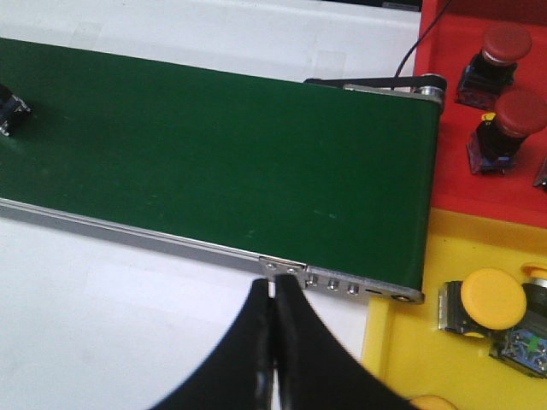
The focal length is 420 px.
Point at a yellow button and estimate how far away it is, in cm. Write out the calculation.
Pixel: (492, 295)
Endpoints: (473, 319), (513, 278)
Apparent size = sqrt((513 - 473)^2 + (319 - 278)^2) = 57 px
True size: about 3.7 cm
Distance from the camera = focal length * true size / apparent size = 420 * 3.7 / 57 = 27.3 cm
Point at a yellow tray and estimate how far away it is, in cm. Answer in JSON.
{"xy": [420, 359], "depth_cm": 31.9}
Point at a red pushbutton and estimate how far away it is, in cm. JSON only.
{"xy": [506, 40], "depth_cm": 33.1}
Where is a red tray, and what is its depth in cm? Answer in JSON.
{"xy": [508, 196], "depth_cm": 36.4}
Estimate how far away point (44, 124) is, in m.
0.35
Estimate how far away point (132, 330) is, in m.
0.35
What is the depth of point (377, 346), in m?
0.30
